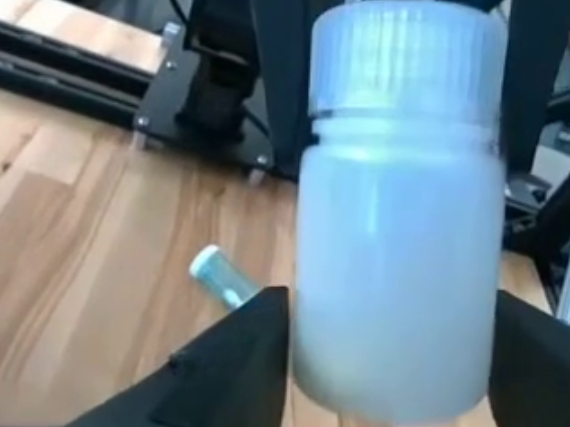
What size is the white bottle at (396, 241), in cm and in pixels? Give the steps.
Real span: about 6.5 cm
Opposite edges: (381, 422), (418, 0)
Span in pixels = sqrt((418 - 381)^2 + (422 - 0)^2) = 424 px
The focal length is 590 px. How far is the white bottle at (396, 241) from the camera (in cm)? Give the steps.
Depth = focal length * real span / span in pixels = 590 * 6.5 / 424 = 9.0 cm
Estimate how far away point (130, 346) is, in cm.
36.8
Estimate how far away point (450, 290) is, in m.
0.09
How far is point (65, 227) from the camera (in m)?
0.41
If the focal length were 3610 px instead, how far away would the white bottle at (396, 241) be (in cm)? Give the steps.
Depth = focal length * real span / span in pixels = 3610 * 6.5 / 424 = 55.3 cm
